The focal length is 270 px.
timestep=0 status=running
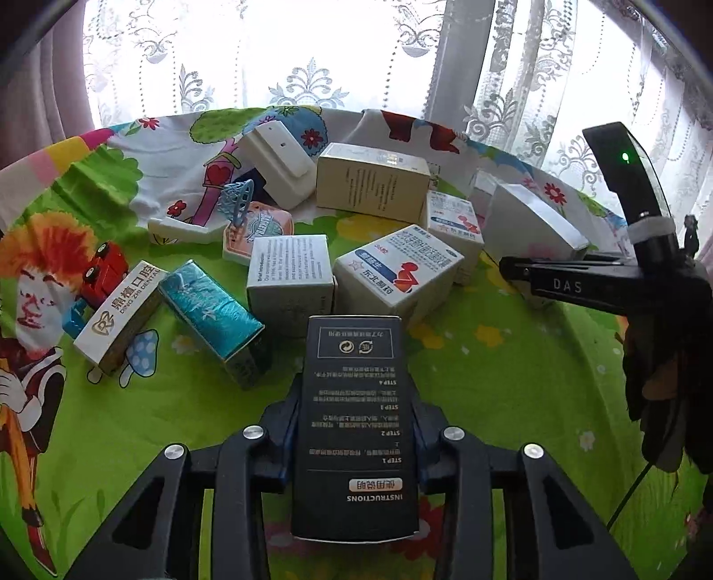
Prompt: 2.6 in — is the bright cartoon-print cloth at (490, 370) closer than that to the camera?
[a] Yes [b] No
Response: b

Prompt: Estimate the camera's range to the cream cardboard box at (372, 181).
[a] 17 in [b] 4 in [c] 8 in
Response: c

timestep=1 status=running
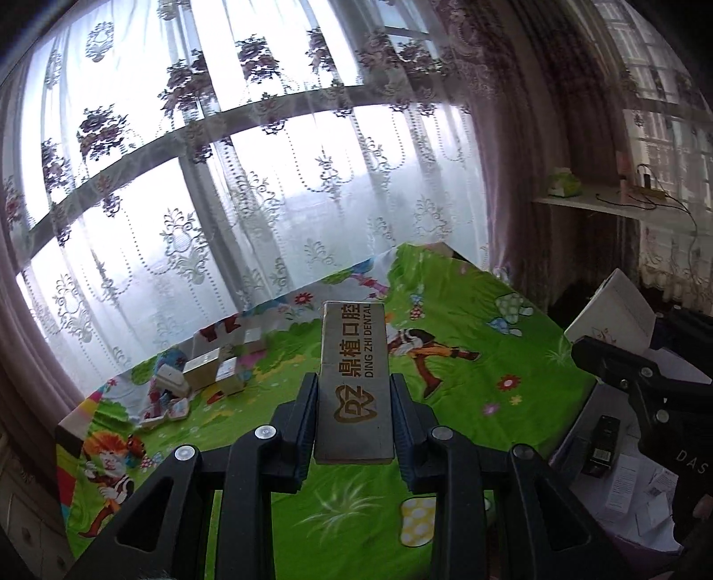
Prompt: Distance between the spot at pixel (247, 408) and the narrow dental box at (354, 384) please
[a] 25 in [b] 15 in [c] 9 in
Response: b

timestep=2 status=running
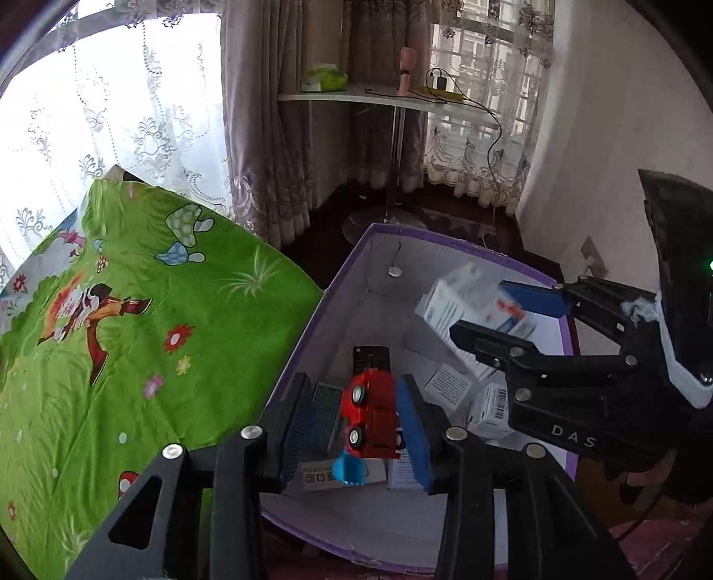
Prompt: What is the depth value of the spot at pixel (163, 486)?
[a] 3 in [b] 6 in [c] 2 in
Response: c

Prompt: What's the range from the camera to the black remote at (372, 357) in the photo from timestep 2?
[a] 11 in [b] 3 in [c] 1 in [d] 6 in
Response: a

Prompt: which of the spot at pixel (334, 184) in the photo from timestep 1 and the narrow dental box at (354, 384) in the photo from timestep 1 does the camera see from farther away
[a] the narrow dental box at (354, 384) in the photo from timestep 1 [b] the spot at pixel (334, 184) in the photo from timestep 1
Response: b

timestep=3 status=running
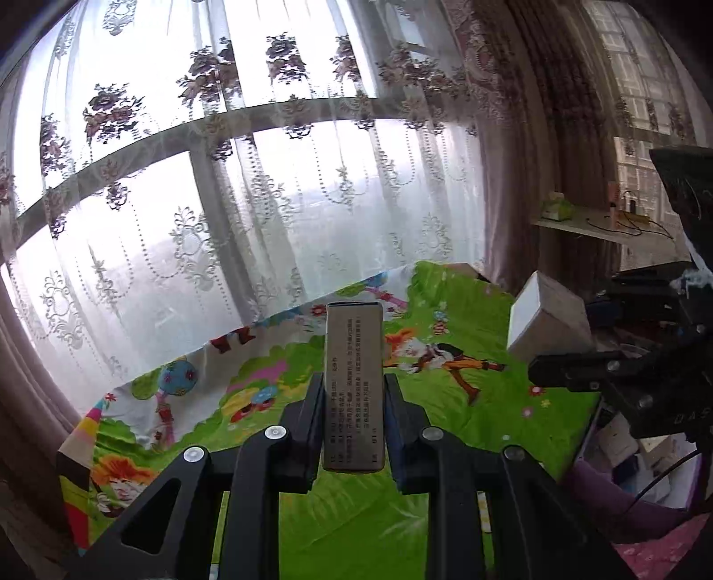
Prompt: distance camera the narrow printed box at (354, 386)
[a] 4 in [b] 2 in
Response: a

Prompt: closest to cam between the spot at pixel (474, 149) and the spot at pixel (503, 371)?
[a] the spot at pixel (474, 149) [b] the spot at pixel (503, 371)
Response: b

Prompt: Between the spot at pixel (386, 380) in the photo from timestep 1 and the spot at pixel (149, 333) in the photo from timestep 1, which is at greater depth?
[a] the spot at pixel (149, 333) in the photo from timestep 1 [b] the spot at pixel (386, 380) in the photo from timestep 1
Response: a

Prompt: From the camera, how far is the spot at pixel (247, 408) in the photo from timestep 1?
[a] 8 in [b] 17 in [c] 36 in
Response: b

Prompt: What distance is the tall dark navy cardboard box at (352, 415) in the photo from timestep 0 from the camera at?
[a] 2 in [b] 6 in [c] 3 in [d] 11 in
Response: c

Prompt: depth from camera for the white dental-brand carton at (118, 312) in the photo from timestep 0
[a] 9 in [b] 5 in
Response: b

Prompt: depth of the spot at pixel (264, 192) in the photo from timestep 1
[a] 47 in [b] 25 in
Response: b

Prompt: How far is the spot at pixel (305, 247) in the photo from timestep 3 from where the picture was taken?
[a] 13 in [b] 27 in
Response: b

